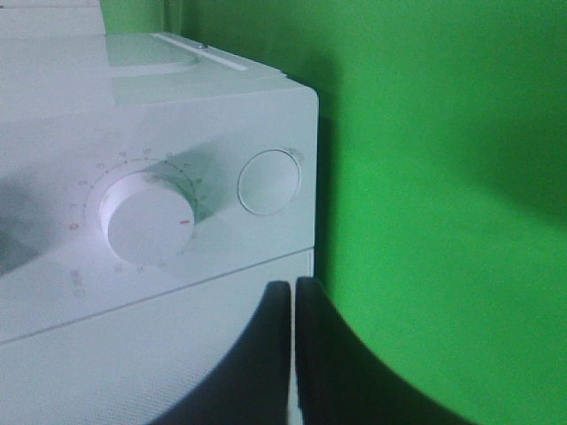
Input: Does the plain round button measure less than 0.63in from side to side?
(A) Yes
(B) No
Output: B
